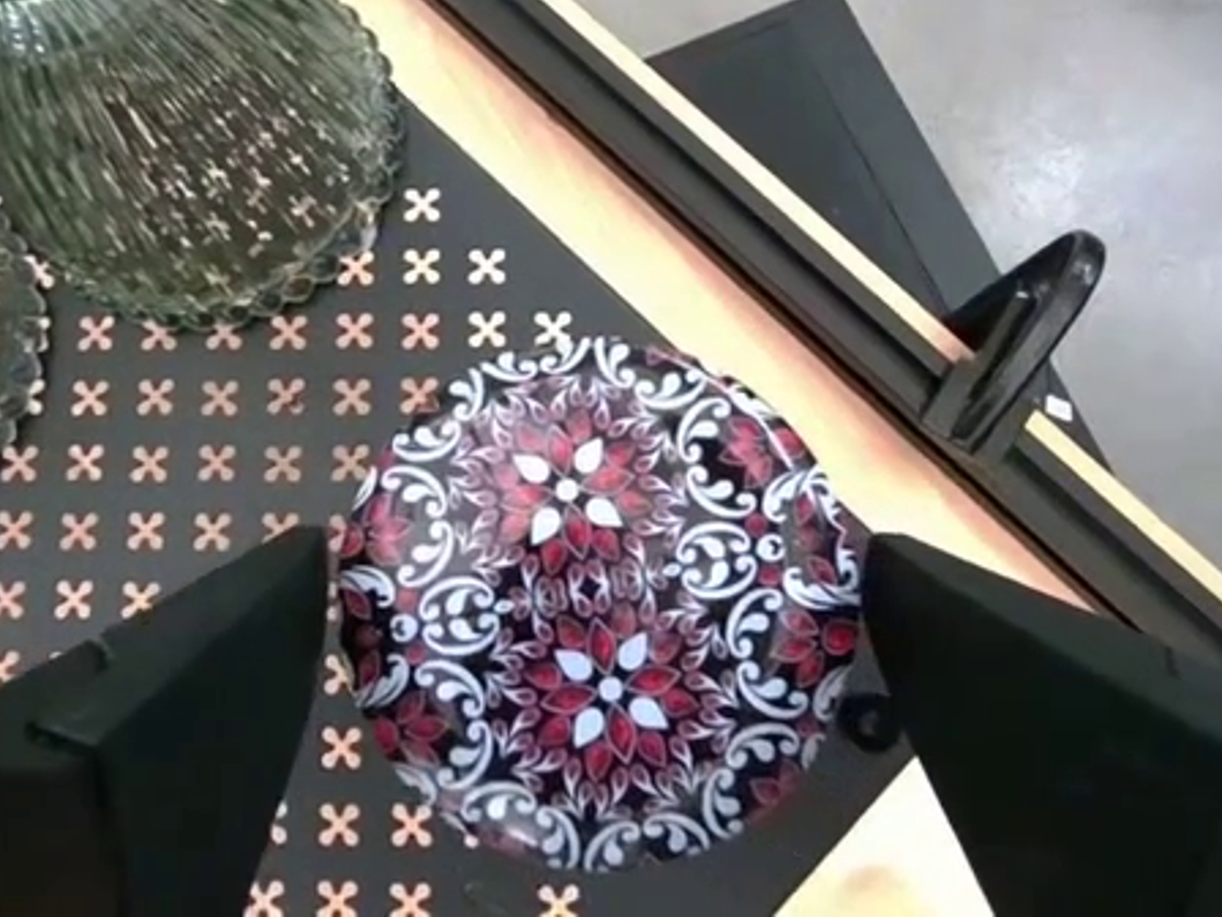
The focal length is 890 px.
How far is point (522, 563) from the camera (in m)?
0.101
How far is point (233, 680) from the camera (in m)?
0.078
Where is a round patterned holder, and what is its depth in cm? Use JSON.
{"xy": [601, 547], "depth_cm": 10.0}
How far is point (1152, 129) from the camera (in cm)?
116.3
